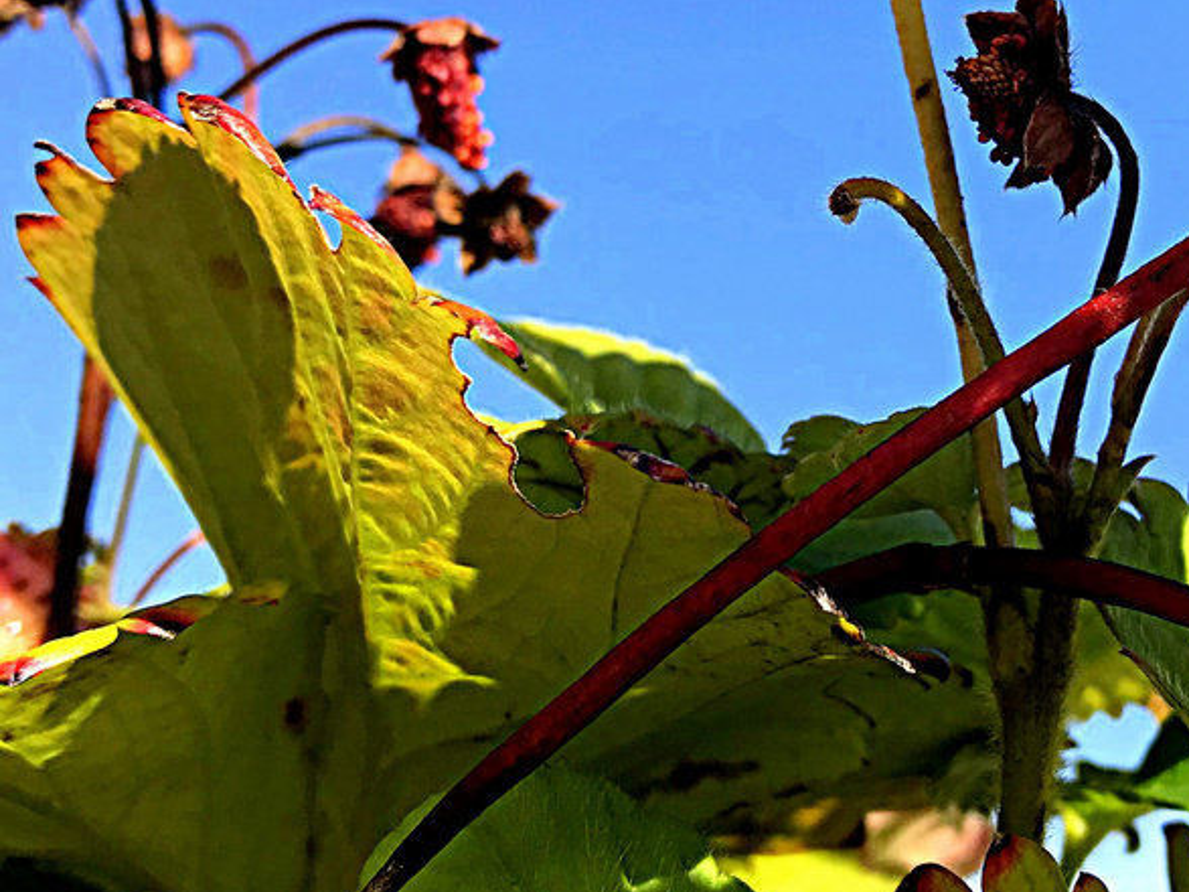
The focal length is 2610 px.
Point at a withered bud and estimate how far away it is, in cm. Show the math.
Pixel: (1034, 98)
Edges: (999, 11), (1072, 209)
Span in the image = √((1072 - 999)² + (209 - 11)²) = 211 px
Physical span ≈ 1.0 cm
Distance from the camera = focal length · physical span / span in the image = 2610 · 1.0 / 211 = 12.4 cm
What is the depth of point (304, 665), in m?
0.116
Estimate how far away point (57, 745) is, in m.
0.107
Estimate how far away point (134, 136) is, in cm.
11.4
